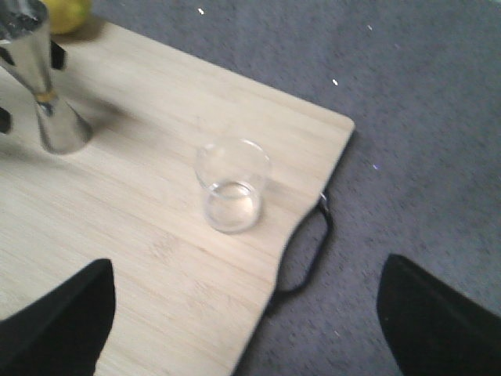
1. Find the offset of the lemon from the fingertip point, expressed in the gripper frame.
A: right: 167 mm; up: 88 mm; forward: 292 mm B: left: 167 mm; up: 88 mm; forward: 292 mm C: left: 167 mm; down: 88 mm; forward: 292 mm D: right: 167 mm; down: 88 mm; forward: 292 mm
B
